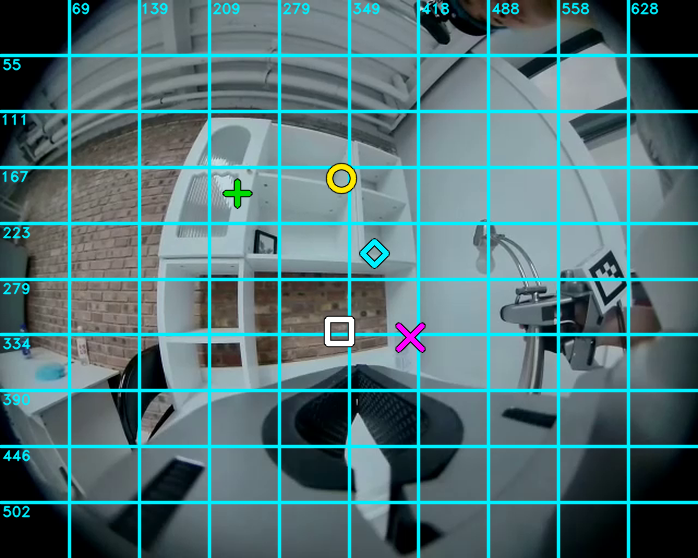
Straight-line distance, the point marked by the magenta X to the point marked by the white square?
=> 36.9 cm.
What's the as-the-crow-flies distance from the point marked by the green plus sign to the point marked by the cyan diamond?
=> 71.9 cm.
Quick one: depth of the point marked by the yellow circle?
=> 76.2 cm.
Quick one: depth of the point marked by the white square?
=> 86.8 cm.
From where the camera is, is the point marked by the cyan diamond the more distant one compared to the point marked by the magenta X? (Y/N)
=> Y.
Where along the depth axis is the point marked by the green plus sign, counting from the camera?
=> 44.5 cm.
